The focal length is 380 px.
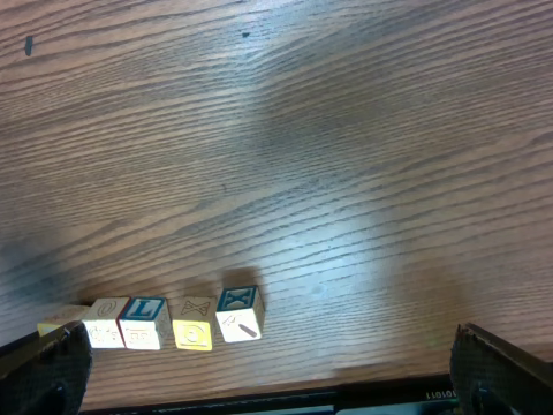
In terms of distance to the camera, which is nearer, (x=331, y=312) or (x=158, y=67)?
(x=158, y=67)

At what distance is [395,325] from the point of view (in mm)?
310

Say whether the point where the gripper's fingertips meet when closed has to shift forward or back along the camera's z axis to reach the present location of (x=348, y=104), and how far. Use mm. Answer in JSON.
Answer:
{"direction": "forward", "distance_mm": 144}

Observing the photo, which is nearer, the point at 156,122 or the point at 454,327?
the point at 156,122

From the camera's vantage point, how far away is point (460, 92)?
9.08 inches

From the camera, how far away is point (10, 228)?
30.1 centimetres

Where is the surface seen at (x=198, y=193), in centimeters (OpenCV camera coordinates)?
(-5.7, -1.1, 27.4)

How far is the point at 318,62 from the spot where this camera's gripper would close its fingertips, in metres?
0.18

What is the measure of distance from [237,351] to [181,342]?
0.06 meters

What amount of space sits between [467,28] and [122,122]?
22.5 cm

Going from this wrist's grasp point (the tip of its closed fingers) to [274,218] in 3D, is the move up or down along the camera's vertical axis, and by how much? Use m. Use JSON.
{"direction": "up", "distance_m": 0.026}

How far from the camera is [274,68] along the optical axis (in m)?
0.23

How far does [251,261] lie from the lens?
0.969 feet

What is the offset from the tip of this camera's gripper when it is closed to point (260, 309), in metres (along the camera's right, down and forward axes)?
(-0.010, 0.048, 0.207)

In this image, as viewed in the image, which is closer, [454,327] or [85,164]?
[85,164]

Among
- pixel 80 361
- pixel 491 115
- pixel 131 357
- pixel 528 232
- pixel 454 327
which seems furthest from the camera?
pixel 131 357

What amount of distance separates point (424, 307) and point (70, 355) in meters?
0.28

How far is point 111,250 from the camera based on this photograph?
30.2cm

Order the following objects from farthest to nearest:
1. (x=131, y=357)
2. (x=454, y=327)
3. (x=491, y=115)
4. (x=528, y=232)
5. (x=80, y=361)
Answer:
(x=131, y=357) > (x=454, y=327) > (x=528, y=232) > (x=491, y=115) > (x=80, y=361)

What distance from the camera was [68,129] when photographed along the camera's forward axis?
26.1 cm

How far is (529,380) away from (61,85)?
11.27 inches

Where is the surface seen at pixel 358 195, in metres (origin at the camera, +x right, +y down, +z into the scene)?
(0.058, -0.009, 0.265)

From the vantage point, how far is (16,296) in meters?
0.33

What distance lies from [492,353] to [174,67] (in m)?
0.23

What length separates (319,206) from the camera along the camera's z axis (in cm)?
27.0

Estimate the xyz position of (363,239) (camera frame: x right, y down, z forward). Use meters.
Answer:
(0.064, 0.023, 0.279)

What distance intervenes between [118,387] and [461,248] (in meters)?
0.35
